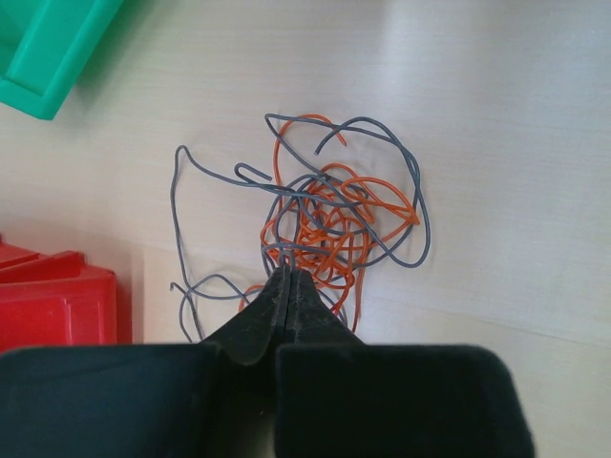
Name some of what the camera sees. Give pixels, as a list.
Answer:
- cables (329, 215)

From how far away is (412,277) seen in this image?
8.01 inches

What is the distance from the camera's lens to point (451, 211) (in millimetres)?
190

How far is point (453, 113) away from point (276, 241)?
11.8 cm

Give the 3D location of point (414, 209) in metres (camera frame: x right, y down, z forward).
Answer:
(0.055, -0.013, 0.194)

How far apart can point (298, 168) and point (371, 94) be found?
5.5 centimetres

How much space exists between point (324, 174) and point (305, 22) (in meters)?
0.08

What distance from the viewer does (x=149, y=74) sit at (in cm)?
22.9

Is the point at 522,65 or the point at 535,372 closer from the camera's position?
the point at 522,65

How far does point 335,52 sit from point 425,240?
10.8 centimetres

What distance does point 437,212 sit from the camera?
19.2 cm

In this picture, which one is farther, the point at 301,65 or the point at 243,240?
the point at 243,240

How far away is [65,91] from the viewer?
219mm

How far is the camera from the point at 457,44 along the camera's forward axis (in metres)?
0.17

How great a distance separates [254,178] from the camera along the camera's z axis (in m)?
0.22

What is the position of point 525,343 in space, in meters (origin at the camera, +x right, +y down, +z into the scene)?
(0.113, 0.056, 0.192)

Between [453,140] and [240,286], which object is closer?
[453,140]

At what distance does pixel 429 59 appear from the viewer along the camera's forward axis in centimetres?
17.9
